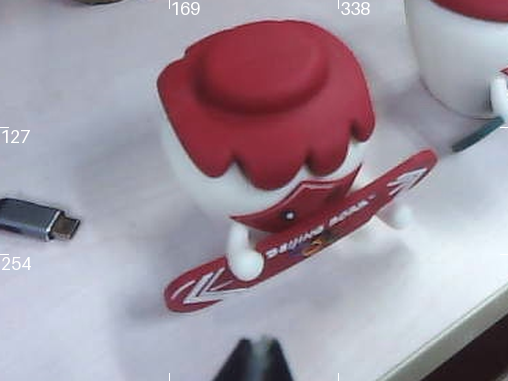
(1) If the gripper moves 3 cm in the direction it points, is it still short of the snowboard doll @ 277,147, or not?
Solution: Yes.
